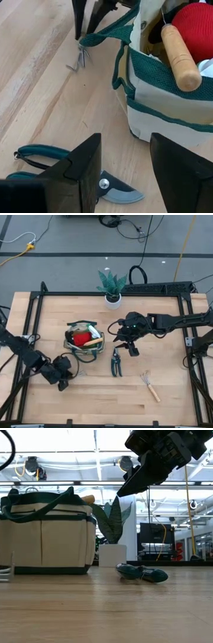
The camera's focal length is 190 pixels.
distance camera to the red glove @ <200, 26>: 187mm.
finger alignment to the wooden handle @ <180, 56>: Right 45mm / up 42mm.
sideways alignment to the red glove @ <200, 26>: Right 82mm.
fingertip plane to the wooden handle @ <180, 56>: 52mm.
